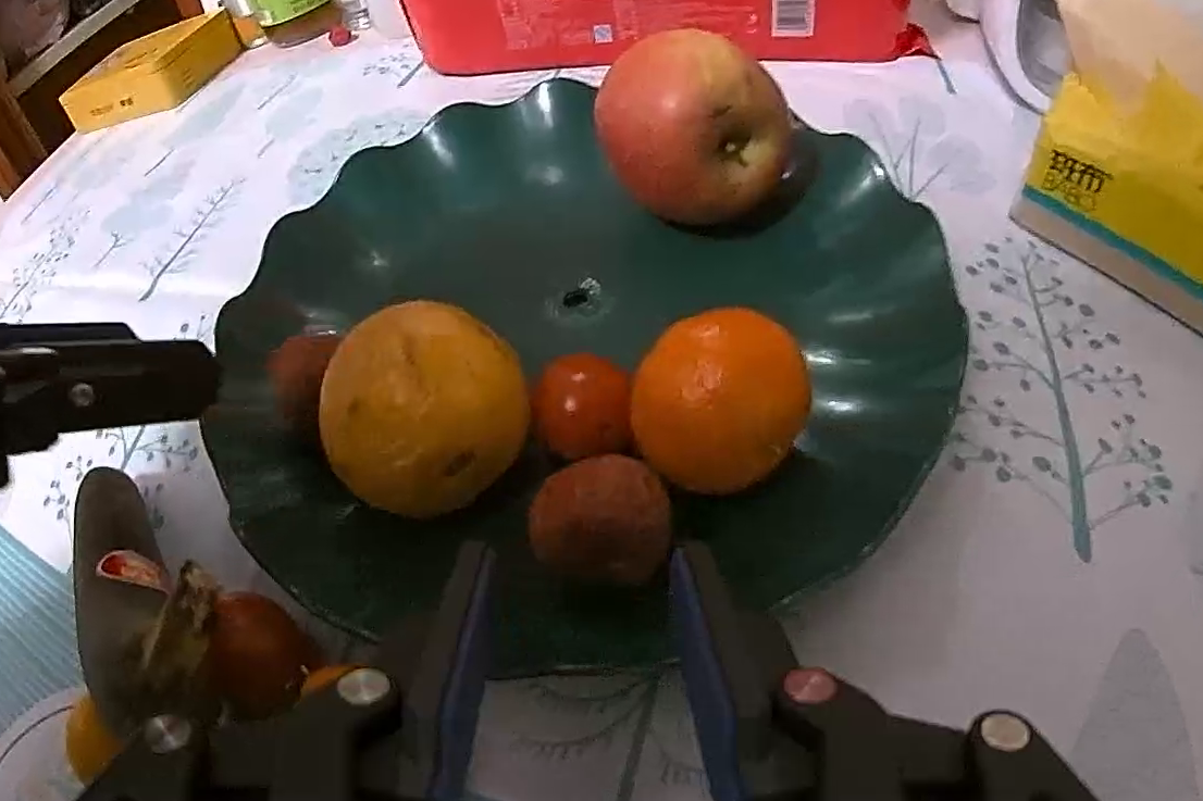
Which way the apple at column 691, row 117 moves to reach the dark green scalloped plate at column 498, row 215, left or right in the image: left.
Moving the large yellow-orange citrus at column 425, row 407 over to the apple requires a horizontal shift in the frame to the right.
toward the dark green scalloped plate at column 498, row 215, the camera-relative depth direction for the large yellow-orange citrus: farther
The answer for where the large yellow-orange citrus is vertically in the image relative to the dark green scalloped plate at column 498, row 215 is down.
